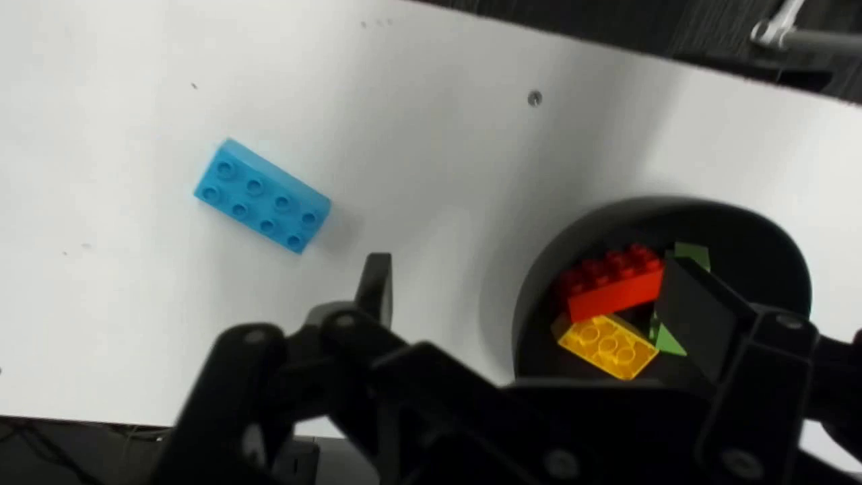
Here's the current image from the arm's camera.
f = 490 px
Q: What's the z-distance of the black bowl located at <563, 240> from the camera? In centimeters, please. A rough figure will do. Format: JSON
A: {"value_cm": 30}
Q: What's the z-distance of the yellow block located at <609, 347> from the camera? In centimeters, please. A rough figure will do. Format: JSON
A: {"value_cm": 32}
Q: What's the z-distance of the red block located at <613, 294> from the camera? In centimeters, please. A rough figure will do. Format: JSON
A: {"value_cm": 29}
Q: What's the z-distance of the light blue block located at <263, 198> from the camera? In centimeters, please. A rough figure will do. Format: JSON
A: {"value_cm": 27}
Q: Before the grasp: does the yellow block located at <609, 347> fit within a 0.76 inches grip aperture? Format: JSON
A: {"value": false}
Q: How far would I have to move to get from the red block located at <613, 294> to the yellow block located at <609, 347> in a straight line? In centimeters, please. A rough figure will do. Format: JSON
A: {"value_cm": 5}
